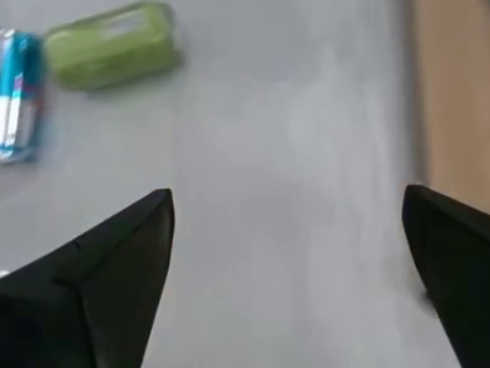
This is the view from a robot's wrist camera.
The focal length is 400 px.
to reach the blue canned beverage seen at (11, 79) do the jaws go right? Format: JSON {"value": false}
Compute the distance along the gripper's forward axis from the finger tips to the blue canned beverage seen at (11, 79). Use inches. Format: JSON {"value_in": 11.4}
